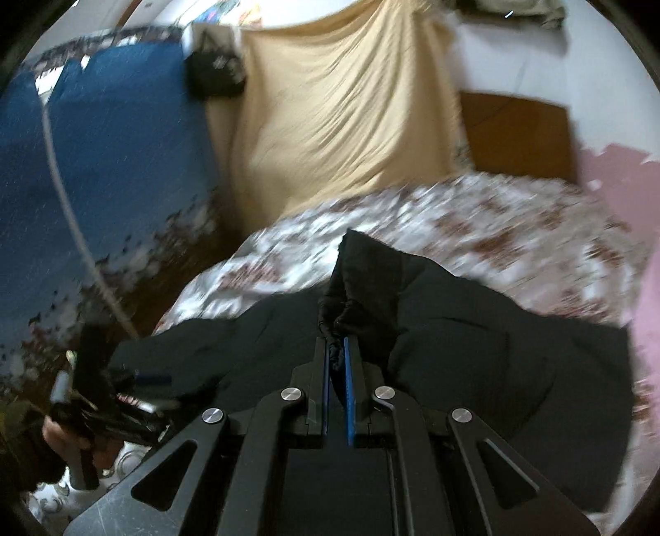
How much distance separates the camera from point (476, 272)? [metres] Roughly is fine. 0.52 m
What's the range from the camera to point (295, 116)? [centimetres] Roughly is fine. 111 cm
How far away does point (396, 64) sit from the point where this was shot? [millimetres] 891 mm
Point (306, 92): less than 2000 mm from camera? Yes
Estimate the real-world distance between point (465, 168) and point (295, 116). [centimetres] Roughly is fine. 95 cm
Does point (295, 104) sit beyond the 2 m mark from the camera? No
